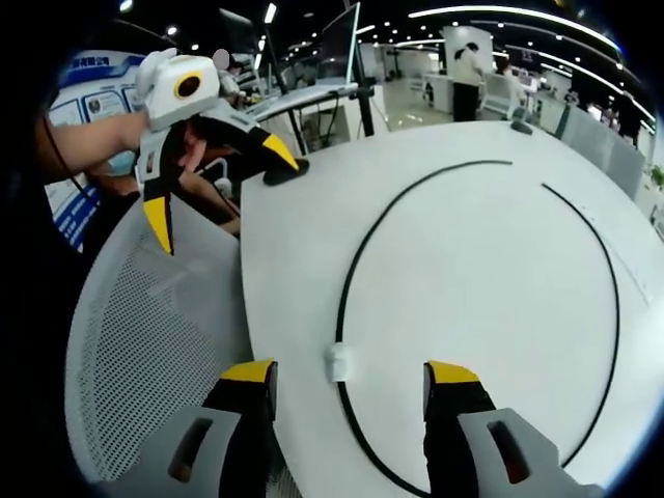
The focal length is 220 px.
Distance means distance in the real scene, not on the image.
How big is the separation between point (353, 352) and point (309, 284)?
9.1 cm

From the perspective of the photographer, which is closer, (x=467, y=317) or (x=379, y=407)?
(x=379, y=407)

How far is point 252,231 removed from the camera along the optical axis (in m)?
0.323

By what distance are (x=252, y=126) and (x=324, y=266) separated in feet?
0.586

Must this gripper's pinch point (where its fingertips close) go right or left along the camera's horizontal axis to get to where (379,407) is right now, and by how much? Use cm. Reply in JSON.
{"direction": "right", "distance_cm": 2.6}

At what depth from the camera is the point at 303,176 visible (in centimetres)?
41.2

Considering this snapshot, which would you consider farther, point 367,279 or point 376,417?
point 367,279

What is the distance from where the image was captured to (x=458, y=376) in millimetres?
79

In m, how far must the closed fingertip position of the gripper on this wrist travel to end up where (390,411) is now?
0.071

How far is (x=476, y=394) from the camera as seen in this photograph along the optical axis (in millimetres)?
63

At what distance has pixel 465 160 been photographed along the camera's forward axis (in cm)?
37.1

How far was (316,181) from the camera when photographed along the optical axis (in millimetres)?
389

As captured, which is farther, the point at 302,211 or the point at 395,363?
the point at 302,211

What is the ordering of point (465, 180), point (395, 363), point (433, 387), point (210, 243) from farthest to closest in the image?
1. point (465, 180)
2. point (210, 243)
3. point (395, 363)
4. point (433, 387)

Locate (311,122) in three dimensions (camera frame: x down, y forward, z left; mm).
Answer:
(-1606, 2237, 361)

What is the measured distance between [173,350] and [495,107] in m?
3.207

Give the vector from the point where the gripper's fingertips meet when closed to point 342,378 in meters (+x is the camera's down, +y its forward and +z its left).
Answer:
(0.032, 0.029, 0.003)

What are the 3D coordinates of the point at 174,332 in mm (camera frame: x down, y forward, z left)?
(74, 163, 167)

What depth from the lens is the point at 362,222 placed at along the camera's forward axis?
0.950ft

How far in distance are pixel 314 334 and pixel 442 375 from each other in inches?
5.44

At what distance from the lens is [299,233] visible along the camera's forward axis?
298 millimetres

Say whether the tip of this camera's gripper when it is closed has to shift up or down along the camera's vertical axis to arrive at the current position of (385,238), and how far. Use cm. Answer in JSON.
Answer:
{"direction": "up", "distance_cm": 8.6}

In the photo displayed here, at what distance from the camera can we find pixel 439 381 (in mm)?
79

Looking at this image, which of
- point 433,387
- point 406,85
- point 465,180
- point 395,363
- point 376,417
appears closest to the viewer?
point 433,387

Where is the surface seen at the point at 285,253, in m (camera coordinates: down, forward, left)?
(-0.006, 0.277, 0.073)

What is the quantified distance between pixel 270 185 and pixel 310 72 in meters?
5.652
